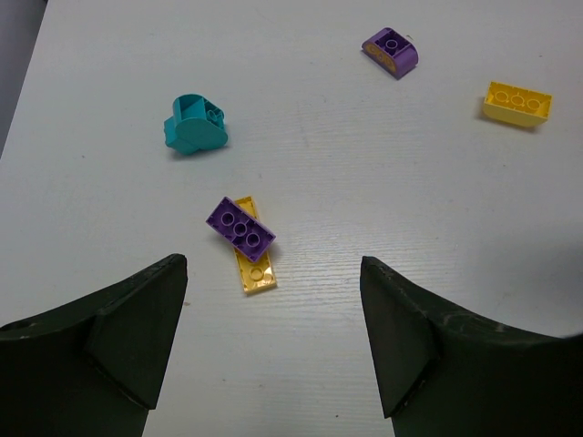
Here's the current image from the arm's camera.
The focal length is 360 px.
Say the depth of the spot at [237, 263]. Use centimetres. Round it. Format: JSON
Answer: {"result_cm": 35}
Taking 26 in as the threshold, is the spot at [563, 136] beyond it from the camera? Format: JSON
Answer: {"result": false}
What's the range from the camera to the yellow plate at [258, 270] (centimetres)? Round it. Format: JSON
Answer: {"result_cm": 35}
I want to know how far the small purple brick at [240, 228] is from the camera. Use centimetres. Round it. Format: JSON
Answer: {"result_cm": 34}
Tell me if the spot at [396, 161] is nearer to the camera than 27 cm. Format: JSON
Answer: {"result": false}
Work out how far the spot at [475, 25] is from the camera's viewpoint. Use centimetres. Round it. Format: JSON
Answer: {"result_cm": 44}
